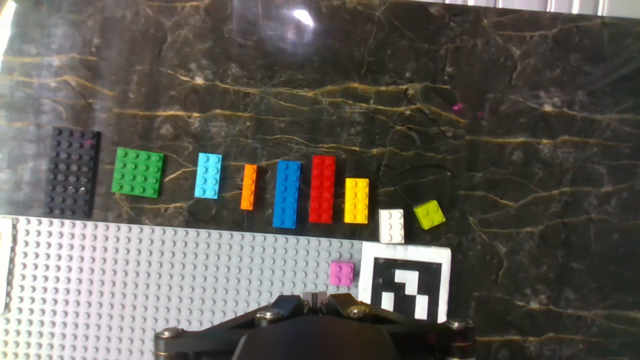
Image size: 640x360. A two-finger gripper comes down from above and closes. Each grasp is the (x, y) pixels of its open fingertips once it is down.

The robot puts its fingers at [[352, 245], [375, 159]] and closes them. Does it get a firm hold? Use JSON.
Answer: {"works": true}

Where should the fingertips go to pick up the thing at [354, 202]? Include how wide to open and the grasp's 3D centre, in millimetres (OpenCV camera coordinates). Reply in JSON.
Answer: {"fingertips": [[352, 159], [358, 241]], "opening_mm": 60, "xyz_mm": [24, 18, 330]}

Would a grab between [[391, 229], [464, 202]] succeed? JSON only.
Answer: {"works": false, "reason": "blocked"}

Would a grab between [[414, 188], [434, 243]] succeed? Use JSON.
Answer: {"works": true}

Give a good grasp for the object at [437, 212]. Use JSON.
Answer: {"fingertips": [[418, 195], [439, 232]]}

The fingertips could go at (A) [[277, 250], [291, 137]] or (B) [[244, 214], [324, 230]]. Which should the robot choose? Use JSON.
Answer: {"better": "A", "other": "blocked"}

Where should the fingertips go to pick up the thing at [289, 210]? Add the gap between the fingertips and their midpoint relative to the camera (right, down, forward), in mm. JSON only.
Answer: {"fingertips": [[286, 253], [289, 135]], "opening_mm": 86, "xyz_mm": [-26, 13, 328]}

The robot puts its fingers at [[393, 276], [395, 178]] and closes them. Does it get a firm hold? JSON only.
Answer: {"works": true}

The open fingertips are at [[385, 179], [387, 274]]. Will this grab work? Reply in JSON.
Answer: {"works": true}

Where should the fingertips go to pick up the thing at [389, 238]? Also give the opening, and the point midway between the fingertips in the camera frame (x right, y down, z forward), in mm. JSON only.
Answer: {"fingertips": [[385, 263], [394, 191]], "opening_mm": 53, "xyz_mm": [49, 37, 330]}

